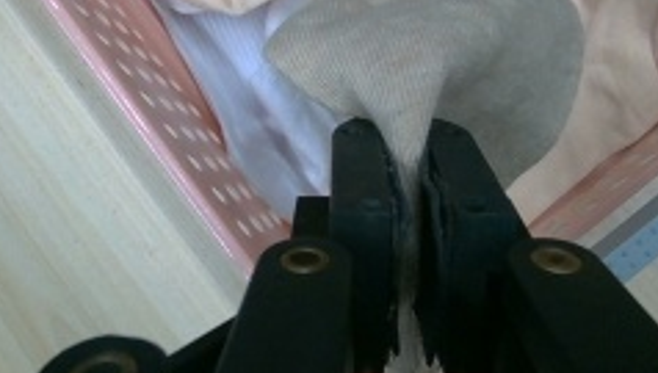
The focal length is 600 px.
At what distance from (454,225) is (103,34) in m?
0.199

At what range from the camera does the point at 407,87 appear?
104 millimetres

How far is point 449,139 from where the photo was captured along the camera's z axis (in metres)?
0.104

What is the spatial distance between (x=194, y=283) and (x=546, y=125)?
0.633ft

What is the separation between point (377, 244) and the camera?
8.0 cm

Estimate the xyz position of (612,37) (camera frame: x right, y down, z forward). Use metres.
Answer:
(0.125, -0.066, 0.256)

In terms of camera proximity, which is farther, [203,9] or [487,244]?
[203,9]

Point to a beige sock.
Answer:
[452,34]

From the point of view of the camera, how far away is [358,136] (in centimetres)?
10.8

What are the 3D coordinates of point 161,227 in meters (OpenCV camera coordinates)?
(-0.082, 0.020, 0.300)

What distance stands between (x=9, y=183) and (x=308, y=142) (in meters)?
0.162

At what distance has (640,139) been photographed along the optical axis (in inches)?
10.38

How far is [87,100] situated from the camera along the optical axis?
30.5 centimetres

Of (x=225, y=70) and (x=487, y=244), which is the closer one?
(x=487, y=244)

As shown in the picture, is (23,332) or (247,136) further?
(23,332)

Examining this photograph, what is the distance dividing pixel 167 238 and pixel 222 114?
2.76 inches

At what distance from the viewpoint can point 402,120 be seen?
0.333ft

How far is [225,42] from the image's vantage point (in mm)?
286
